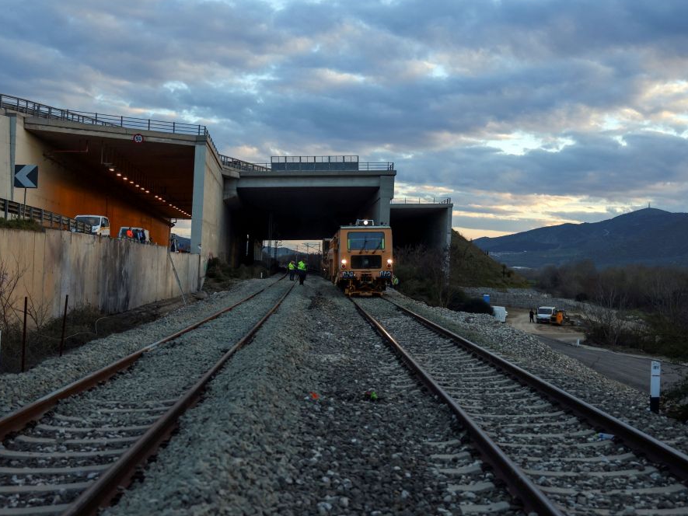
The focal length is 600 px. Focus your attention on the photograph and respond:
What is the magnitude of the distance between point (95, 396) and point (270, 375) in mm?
2390

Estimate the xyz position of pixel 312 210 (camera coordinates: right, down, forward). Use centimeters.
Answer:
(-349, -526, 6713)

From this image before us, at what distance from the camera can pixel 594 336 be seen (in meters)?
37.2

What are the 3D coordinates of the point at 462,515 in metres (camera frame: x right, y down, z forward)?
(0.89, 1.95, 4.56)

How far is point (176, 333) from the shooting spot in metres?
14.4

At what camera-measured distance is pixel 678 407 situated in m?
8.62

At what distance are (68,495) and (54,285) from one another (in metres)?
13.6

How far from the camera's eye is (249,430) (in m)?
5.94

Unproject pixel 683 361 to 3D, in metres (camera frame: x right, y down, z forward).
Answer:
(5.30, 1.62, 9.51)

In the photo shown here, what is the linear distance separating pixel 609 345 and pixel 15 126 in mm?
35101

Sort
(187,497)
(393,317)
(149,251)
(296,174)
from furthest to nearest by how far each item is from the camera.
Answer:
(296,174), (149,251), (393,317), (187,497)

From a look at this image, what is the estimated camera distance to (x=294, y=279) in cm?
4944

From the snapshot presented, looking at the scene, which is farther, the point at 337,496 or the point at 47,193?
the point at 47,193

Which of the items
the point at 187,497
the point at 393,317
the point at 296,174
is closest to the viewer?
the point at 187,497

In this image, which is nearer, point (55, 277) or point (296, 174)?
point (55, 277)

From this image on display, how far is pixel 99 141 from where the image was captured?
36.5 m

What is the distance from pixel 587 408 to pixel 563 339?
33911mm

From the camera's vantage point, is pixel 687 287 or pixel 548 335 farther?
pixel 687 287

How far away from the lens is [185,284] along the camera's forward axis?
32.9 meters

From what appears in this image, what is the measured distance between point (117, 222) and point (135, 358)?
4648 cm

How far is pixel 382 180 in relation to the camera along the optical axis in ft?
159

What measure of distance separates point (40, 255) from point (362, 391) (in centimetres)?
1125

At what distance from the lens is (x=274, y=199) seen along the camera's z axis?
2279 inches
